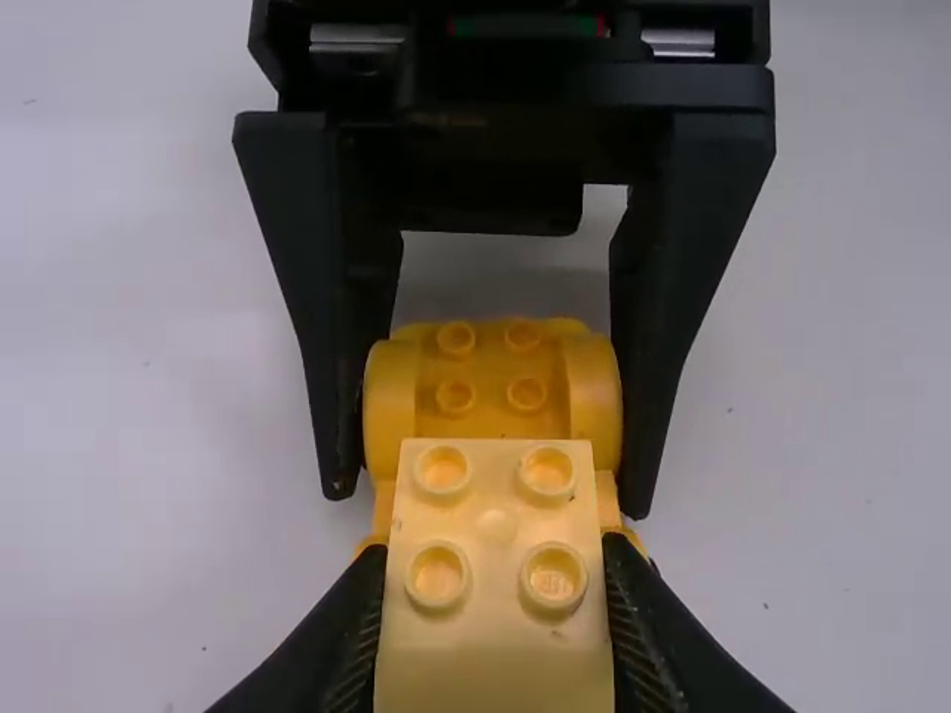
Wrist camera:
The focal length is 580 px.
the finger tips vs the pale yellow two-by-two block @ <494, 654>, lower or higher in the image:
Higher.
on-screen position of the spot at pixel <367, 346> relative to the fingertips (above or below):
Above.
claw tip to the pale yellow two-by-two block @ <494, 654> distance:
1.8cm.
